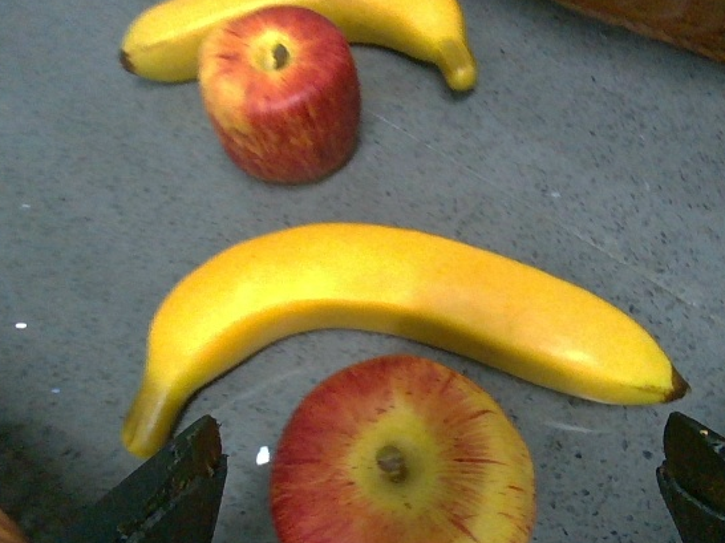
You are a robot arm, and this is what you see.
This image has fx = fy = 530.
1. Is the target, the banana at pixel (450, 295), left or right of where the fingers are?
right
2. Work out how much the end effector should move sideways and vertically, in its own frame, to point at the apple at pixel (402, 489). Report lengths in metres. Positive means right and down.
(-0.006, 0.033)
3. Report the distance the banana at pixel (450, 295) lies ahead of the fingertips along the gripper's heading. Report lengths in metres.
0.080
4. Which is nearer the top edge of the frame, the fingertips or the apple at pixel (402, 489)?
the fingertips
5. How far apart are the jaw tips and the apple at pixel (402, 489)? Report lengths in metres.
0.035
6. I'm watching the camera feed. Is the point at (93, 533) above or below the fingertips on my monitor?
below
